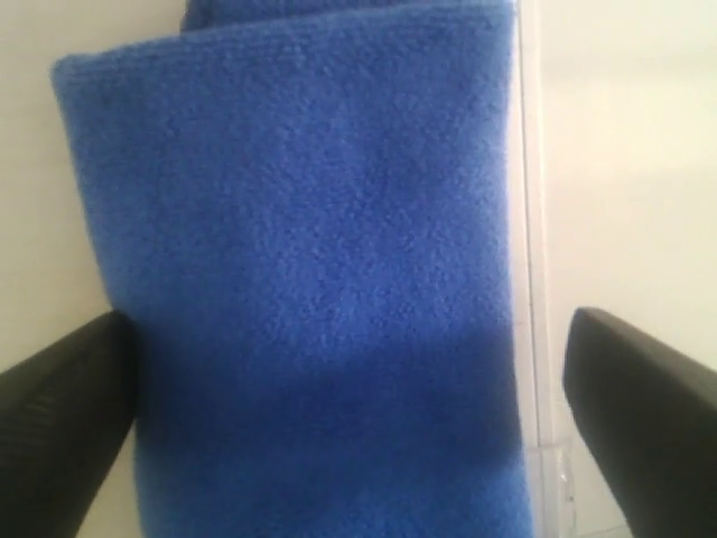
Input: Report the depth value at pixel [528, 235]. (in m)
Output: 0.142 meters, roughly.
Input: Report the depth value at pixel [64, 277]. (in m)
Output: 0.127 meters, roughly.
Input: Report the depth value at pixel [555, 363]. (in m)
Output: 0.146 meters, roughly.
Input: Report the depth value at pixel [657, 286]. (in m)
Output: 0.150 meters, roughly.
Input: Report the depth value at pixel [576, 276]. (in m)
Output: 0.145 meters, roughly.
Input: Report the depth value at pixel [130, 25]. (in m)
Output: 0.125 meters, roughly.
